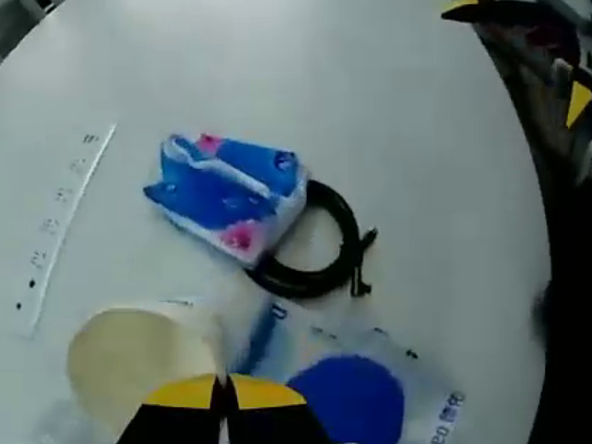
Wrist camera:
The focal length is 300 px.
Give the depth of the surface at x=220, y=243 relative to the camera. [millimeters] 247
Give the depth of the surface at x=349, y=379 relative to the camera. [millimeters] 218
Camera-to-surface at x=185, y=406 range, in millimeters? 73
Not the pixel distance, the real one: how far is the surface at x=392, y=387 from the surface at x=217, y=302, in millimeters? 170
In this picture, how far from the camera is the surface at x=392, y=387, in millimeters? 215
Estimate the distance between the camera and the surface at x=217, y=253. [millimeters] 269
